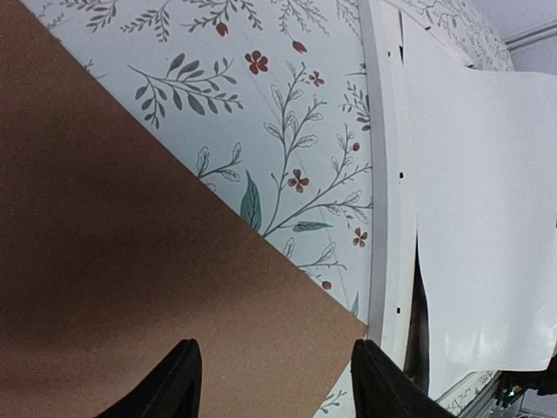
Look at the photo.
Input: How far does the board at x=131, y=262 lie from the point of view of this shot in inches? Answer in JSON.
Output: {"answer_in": 5.1}
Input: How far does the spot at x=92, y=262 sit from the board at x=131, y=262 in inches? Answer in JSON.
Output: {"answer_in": 0.8}
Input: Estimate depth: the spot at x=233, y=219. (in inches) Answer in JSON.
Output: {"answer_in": 6.2}
